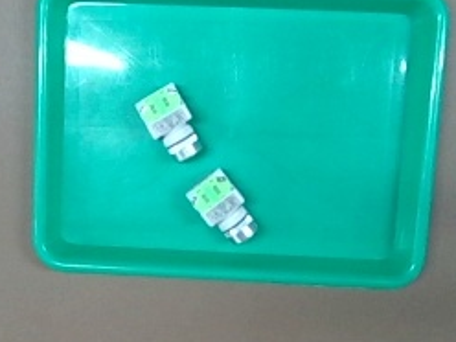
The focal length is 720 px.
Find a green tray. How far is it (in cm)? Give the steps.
Pixel: (342, 138)
Edge pixels: (35, 124), (438, 137)
Apparent size = √((438 − 35)² + (137 − 124)²) = 403 px
True size ≈ 33.9 cm
Distance from the camera = focal length × true size / apparent size = 720 × 33.9 / 403 = 60.6 cm
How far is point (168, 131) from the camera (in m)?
0.60
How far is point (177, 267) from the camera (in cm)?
62.3
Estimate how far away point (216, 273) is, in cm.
61.9
